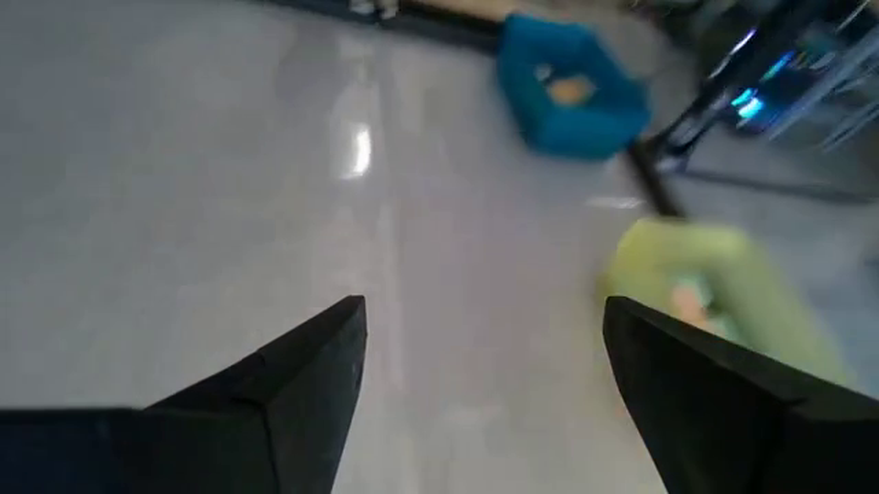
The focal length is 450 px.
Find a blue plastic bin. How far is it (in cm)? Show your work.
Pixel: (584, 131)
Endpoints: (499, 77), (648, 104)
Size in pixels = √((648 - 499)² + (104 - 77)²) = 151 px
Physical size ≈ 16.5 cm
Depth = focal length · physical size / size in pixels = 450 · 16.5 / 151 = 49.2 cm
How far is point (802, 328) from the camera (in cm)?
33.0
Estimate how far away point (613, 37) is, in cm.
310.2
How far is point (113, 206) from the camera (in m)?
0.299
